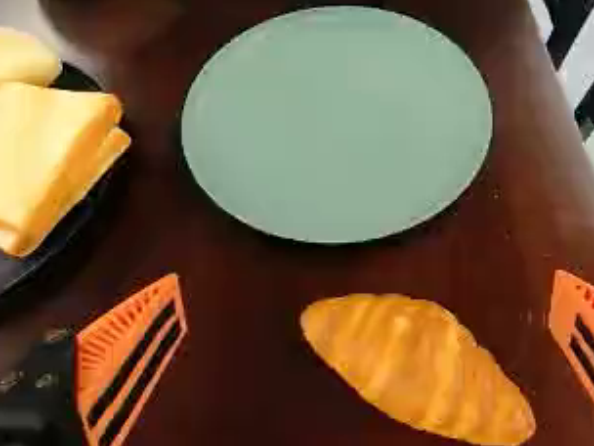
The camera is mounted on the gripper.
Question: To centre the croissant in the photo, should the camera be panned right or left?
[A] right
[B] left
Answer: [A]

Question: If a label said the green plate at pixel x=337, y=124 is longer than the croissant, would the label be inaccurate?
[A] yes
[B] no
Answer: [B]

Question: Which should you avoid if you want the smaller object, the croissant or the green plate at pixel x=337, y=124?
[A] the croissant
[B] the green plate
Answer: [B]

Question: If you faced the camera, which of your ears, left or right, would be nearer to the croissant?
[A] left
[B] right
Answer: [A]

